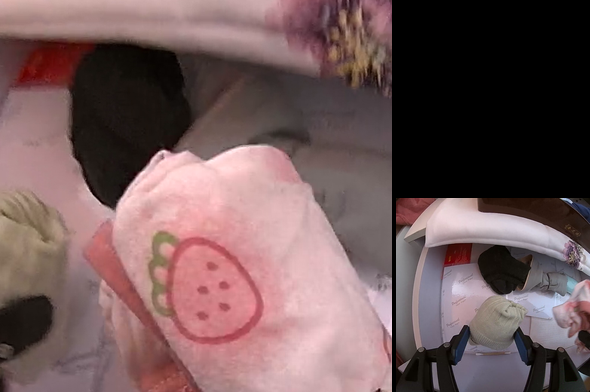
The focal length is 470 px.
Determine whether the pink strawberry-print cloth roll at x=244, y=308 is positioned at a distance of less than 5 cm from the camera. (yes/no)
No

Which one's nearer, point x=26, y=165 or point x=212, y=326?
Point x=212, y=326

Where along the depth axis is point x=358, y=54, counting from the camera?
15.7 cm

